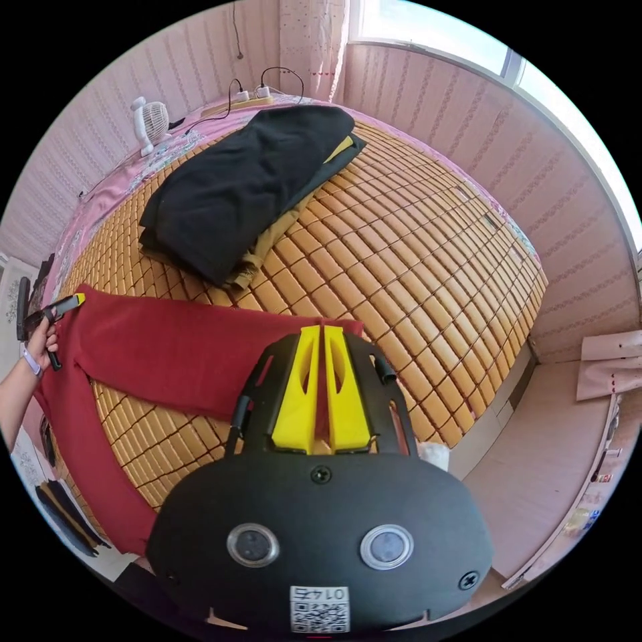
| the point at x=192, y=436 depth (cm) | 15 |
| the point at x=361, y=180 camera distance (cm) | 23 |
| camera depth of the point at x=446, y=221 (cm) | 22 |
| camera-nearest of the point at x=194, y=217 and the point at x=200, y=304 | point at x=194, y=217 |
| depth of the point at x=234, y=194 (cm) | 15 |
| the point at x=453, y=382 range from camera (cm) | 16 |
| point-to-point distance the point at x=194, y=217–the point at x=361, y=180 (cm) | 24 |
